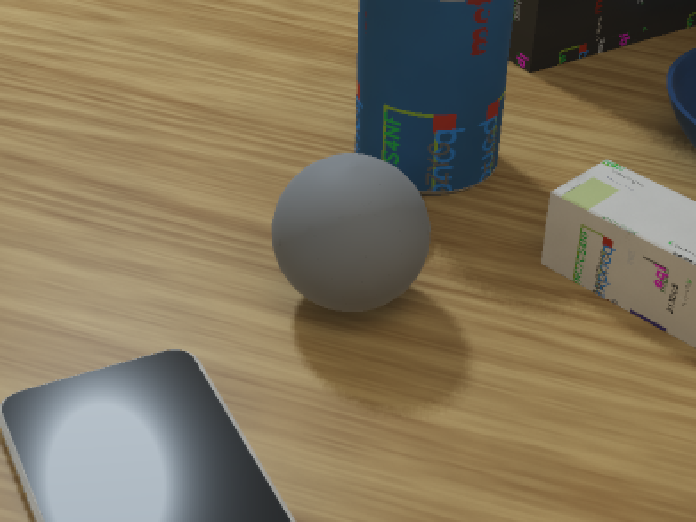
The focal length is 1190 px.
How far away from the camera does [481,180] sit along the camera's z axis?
0.60 m

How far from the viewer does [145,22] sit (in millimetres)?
749

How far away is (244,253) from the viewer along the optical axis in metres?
0.55

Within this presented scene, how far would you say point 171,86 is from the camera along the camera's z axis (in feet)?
2.23

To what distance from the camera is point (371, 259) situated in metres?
0.48

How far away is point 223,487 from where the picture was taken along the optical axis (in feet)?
1.38
